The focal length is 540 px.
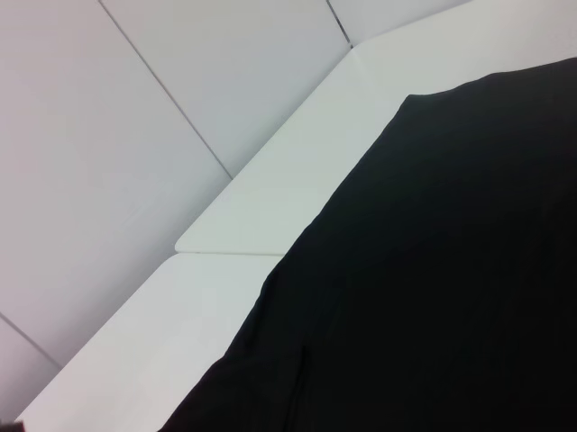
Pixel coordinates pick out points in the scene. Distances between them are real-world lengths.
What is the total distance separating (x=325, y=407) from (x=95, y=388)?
0.347 meters

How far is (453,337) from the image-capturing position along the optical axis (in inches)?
15.34

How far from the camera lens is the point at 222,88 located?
0.949m

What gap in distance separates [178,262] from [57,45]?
0.346 meters

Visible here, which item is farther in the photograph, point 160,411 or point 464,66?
point 464,66

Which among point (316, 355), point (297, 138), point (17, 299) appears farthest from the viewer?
point (297, 138)

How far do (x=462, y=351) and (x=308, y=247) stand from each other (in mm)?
253

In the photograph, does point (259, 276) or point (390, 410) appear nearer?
point (390, 410)

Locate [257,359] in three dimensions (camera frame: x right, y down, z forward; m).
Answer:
(-0.032, 0.126, 0.487)

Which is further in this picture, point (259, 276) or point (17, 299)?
point (17, 299)

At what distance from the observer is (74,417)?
2.008ft

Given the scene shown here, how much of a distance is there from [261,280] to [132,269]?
1.054 ft

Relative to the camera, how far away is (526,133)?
53.8 centimetres

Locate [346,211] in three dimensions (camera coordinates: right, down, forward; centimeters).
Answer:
(6.0, -0.7, 62.1)

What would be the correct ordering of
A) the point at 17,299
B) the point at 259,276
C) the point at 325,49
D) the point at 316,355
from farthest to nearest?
the point at 325,49 → the point at 17,299 → the point at 259,276 → the point at 316,355

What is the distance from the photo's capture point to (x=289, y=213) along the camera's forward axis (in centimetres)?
70.7

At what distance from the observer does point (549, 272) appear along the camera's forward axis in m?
0.391

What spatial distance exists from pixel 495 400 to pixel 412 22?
828mm

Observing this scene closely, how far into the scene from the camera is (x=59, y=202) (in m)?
0.776

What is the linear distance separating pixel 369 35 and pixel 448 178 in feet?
2.025

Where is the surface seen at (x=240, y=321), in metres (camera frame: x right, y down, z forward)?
(-0.056, 0.109, 0.574)

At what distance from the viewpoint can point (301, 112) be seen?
100.8 centimetres

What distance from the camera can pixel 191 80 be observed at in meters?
0.910
